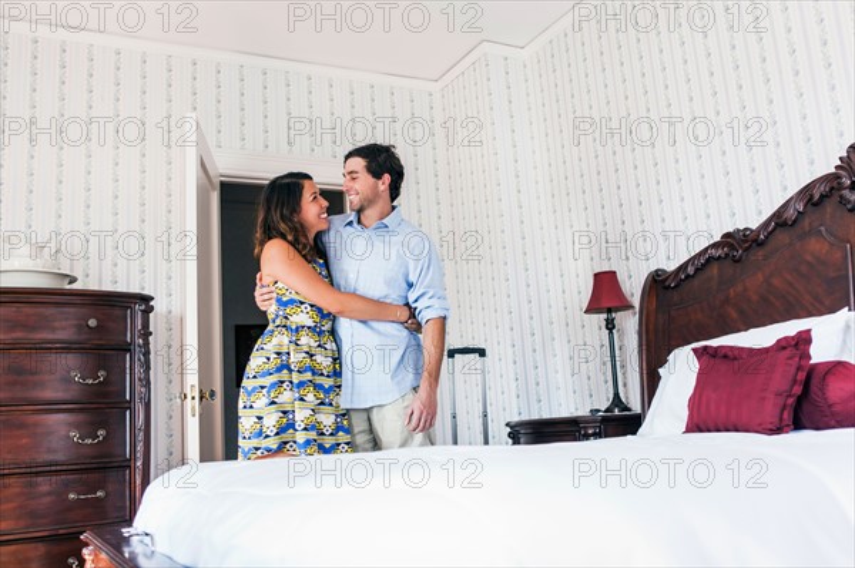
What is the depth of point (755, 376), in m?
2.141
